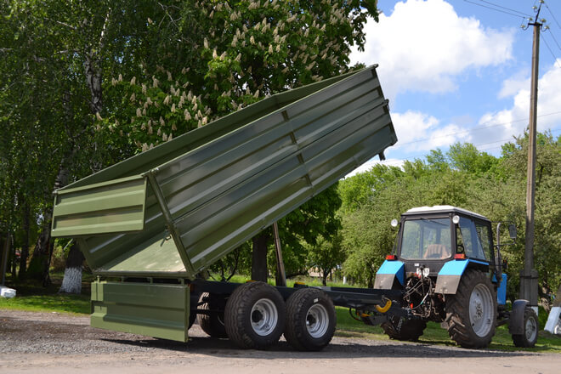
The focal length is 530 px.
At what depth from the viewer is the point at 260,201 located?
22.3 feet

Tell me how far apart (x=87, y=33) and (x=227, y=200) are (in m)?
9.34

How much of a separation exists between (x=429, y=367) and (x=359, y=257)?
86.0ft

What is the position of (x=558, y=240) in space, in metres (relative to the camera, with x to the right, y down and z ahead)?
(11.91, 2.27, 22.47)

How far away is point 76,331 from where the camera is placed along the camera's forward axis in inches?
326

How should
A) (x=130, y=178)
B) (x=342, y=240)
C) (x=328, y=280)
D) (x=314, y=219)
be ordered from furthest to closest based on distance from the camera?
(x=328, y=280) → (x=342, y=240) → (x=314, y=219) → (x=130, y=178)

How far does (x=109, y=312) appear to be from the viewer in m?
7.10

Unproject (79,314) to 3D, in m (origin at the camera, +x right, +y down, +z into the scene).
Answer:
(-4.68, 2.98, 12.23)

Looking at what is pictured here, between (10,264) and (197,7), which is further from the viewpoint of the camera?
(10,264)

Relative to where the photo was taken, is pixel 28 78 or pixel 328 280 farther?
pixel 328 280

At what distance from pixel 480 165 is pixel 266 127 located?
53.7 metres

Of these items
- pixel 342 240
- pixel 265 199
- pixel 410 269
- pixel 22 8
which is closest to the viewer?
pixel 265 199

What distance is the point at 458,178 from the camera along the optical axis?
3609cm

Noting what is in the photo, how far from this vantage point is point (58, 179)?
15.3 meters

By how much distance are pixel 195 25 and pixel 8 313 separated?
310 inches

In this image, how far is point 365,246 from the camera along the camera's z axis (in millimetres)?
32375

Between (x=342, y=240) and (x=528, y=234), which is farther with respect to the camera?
(x=342, y=240)

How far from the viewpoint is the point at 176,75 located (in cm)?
1334

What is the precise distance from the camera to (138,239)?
782cm

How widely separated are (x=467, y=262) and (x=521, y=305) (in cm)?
232

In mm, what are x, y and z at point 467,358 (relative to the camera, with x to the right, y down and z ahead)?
(2724, 2500, 7668)

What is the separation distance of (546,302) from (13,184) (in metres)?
24.1

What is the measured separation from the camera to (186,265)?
19.5 ft
